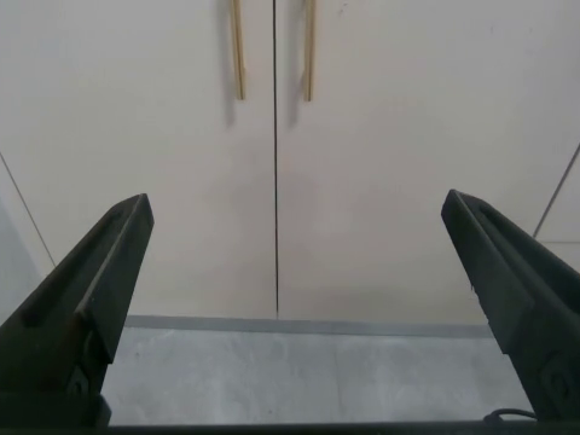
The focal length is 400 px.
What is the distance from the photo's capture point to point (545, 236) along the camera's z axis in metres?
0.603

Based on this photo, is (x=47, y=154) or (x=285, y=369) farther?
(x=285, y=369)

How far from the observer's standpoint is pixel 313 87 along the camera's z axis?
0.465 m

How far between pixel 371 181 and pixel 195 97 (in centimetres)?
25.4

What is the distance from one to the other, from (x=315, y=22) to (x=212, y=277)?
0.421 meters

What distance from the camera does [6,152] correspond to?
51.9cm

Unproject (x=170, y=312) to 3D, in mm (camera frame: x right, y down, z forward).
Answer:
(-219, 174, 718)

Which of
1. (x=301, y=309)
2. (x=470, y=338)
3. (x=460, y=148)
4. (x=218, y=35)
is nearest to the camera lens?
(x=218, y=35)

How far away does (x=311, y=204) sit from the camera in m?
0.569

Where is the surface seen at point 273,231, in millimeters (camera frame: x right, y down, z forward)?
(-25, 21, 600)

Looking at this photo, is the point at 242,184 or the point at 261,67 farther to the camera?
the point at 242,184

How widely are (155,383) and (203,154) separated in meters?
0.482

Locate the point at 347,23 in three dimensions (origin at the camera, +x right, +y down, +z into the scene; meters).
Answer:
(0.060, -0.205, 0.423)

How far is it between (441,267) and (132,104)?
1.684ft

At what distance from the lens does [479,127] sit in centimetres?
49.6

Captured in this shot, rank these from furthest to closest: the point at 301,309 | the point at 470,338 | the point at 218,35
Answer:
1. the point at 470,338
2. the point at 301,309
3. the point at 218,35

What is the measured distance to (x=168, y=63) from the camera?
0.448 m

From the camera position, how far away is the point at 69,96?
0.471m

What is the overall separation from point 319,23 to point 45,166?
40.7cm

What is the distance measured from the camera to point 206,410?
0.713 m

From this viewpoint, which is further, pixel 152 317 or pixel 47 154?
pixel 152 317

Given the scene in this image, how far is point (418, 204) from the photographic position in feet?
1.861

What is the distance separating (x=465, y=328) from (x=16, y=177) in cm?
83.5
